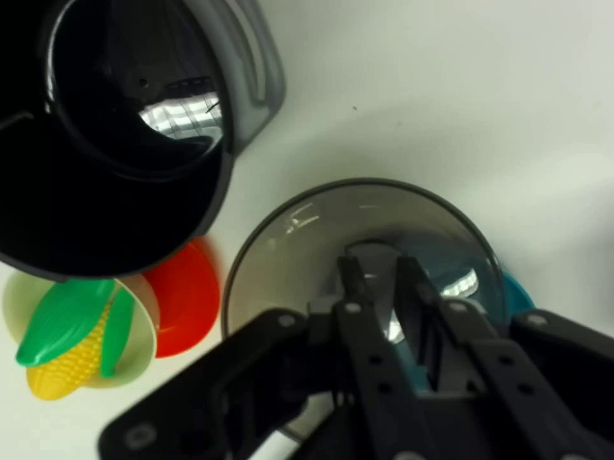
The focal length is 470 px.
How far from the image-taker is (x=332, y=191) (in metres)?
0.179

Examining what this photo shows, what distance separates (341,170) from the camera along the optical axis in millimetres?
229

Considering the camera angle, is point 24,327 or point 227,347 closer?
point 227,347

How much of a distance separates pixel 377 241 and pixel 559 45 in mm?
113

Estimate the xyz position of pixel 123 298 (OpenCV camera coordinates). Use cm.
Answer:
(-8.9, 3.3, 22.5)

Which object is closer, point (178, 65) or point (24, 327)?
point (178, 65)

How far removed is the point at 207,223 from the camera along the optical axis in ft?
0.505

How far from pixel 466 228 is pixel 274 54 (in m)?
0.096

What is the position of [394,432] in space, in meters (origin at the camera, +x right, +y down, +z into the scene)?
(0.014, 0.033, 0.076)

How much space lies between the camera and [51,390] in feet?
0.745

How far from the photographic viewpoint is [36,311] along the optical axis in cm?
21.8

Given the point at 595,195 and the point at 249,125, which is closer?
the point at 249,125

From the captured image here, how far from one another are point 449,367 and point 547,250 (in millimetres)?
153

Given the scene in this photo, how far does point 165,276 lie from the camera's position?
0.817 feet

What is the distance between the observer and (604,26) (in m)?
0.195

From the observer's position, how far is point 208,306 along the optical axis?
10.10 inches

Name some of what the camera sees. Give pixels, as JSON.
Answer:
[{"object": "black glass lid", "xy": [279, 268]}]

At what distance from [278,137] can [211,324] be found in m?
0.112
